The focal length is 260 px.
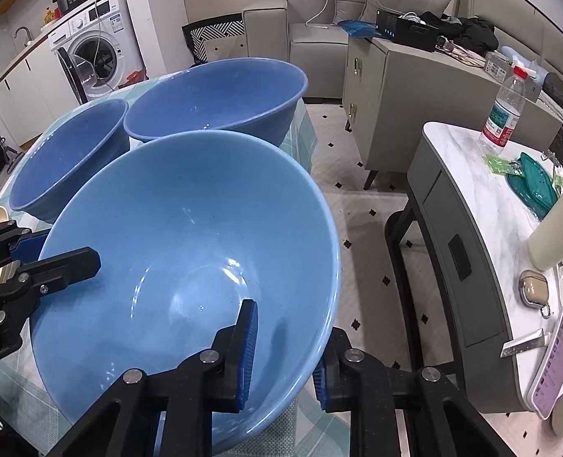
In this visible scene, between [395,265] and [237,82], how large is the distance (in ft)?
1.949

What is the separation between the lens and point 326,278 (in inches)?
3.50

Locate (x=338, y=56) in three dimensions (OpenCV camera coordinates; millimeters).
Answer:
(244, -753, 907)

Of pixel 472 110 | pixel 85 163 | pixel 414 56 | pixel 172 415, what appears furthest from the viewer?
pixel 472 110

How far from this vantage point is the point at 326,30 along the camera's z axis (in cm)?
99.9

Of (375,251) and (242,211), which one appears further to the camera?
(375,251)

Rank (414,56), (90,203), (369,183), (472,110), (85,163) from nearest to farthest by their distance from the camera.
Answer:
(90,203)
(85,163)
(414,56)
(472,110)
(369,183)

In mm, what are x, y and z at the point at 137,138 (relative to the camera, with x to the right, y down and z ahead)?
(-104, -67, 157)

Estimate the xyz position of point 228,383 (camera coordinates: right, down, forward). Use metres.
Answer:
(-0.015, 0.044, 0.062)

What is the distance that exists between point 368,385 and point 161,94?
29.6cm

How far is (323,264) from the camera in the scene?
3.74 inches

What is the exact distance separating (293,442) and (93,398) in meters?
0.120

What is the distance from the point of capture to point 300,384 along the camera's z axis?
0.067m

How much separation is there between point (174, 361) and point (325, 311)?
0.112 metres

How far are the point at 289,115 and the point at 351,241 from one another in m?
0.568

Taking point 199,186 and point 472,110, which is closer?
point 199,186

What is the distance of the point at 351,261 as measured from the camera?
668mm

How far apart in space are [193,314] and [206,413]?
10.8 cm

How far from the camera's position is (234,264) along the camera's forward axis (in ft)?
0.538

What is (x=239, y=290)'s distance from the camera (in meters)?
0.158

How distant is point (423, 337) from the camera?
0.532 metres

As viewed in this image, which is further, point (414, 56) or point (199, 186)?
point (414, 56)

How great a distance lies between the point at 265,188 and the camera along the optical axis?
13.6cm
